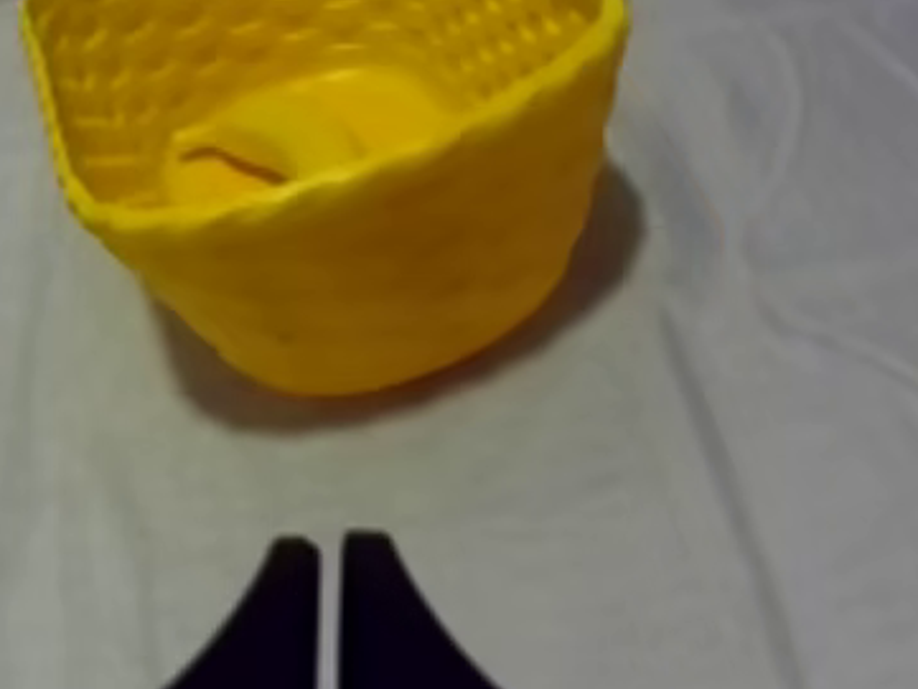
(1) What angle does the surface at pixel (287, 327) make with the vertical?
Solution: 10 degrees
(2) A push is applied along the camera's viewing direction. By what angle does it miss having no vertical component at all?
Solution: 50 degrees
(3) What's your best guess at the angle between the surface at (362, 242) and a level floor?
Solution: 82 degrees
